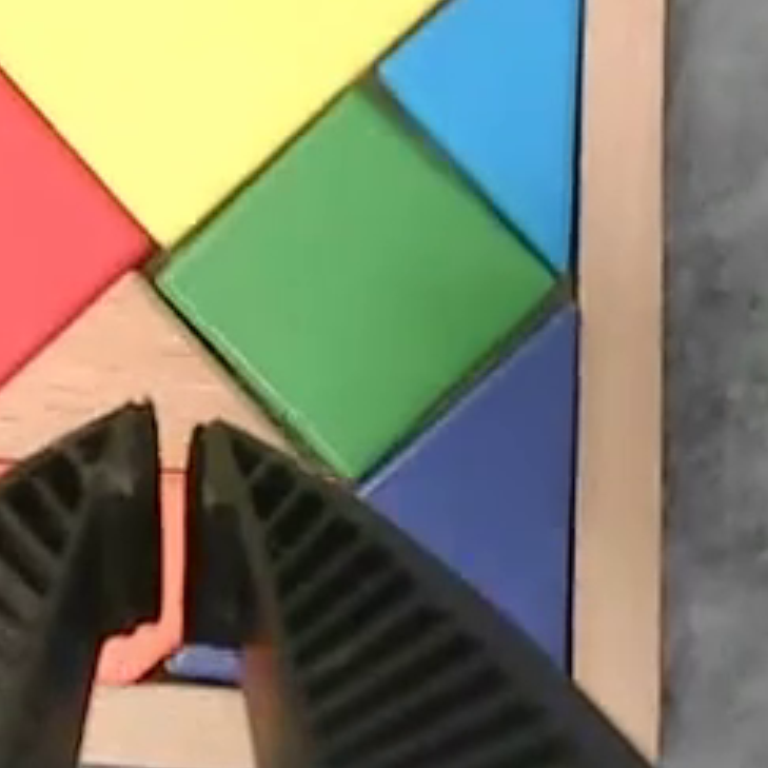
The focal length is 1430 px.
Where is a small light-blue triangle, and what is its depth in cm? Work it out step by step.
Location: (500, 83)
Opposite edges: (380, 76), (579, 82)
Size in the image = sqrt((579 - 380)^2 + (82 - 76)^2) = 199 px
Actual size ≈ 2.5 cm
Distance from the camera = focal length * actual size / size in the image = 1430 * 2.5 / 199 = 18.0 cm
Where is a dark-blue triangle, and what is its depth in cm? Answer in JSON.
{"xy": [500, 475], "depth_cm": 17.9}
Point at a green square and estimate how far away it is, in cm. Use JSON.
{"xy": [352, 279], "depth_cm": 18.2}
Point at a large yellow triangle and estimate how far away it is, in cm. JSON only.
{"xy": [188, 4], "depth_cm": 19.0}
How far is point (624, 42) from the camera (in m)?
0.180
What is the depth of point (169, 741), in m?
0.180
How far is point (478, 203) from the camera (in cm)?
18.2
